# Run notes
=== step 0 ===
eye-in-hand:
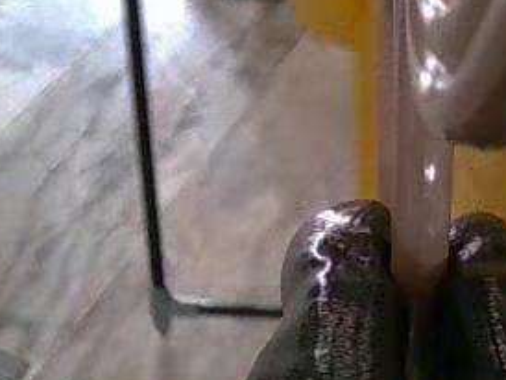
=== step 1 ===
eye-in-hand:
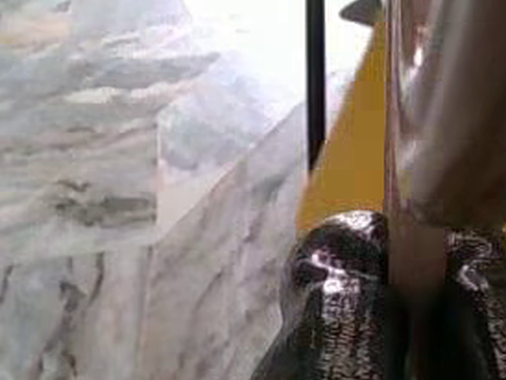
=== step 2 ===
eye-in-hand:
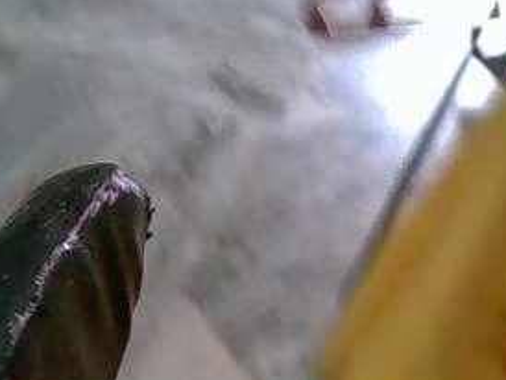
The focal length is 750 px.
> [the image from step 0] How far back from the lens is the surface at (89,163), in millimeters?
1136 millimetres.
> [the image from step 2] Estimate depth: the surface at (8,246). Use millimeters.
82 millimetres.
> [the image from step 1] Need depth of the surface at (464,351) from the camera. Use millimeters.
69 millimetres.
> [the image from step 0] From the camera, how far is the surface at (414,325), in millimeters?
81 millimetres.
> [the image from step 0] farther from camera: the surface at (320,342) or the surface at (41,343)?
The surface at (41,343).
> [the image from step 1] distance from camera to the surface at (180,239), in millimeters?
1178 millimetres.
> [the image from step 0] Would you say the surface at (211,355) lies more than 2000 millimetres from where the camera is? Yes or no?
No.
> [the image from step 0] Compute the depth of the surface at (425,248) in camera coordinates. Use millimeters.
81 millimetres.
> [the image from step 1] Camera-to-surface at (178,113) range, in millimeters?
1396 millimetres.
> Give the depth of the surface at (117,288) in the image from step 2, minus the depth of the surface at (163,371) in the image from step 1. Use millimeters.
-920 millimetres.
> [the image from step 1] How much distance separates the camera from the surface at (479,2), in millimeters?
66 millimetres.
